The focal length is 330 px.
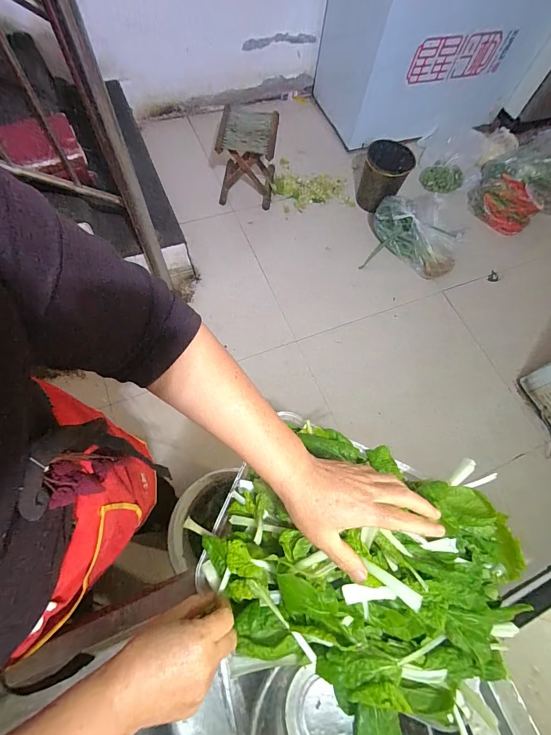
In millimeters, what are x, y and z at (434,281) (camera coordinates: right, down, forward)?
(751, -405, 1575)

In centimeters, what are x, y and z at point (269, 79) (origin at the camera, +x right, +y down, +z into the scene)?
(-3.2, -158.0, 183.0)

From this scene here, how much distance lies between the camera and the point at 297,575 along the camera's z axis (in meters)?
0.335

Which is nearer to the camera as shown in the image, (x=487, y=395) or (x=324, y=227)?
(x=487, y=395)

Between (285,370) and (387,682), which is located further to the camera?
(285,370)

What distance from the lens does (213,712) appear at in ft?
1.785

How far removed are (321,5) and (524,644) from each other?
9.088 ft

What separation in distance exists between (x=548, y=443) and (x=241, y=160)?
1790mm

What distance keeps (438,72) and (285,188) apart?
3.024ft

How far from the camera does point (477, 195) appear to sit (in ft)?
5.625

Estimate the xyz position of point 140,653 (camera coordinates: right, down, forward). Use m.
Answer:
(-0.120, 0.253, 0.295)

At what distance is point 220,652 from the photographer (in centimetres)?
31.5

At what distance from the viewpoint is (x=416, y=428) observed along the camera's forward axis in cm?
134.9

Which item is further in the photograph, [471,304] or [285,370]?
[471,304]

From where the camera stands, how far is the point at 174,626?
31.4 cm

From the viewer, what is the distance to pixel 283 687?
0.557 metres

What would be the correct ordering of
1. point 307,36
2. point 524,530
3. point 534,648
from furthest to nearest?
point 307,36 → point 524,530 → point 534,648

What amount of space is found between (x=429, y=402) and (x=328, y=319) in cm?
54.4

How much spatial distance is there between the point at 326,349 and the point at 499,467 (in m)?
0.821

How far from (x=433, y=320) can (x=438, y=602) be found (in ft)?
4.534

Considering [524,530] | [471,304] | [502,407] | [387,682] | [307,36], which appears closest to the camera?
[387,682]

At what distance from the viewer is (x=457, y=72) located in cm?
166.4

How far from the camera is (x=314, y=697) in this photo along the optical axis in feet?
1.822
